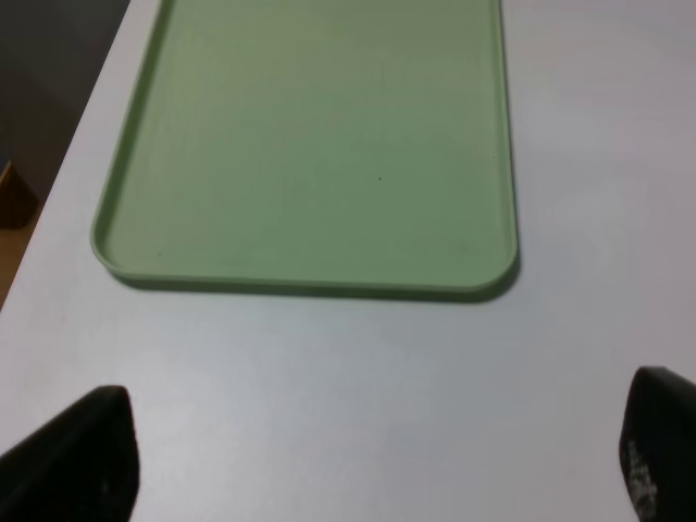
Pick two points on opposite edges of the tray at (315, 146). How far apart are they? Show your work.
Real size ~ 26.0 cm
Edge pixels: (116, 149), (509, 149)
Apparent size = 509 - 116 = 393 px
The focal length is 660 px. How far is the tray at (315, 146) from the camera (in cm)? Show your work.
Depth = focal length * real size / apparent size = 660 * 26.0 / 393 = 43.7 cm
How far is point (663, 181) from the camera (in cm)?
43.0
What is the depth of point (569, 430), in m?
0.35
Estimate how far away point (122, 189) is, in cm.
42.9
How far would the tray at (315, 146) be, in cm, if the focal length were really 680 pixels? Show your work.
Depth = focal length * real size / apparent size = 680 * 26.0 / 393 = 45.0 cm
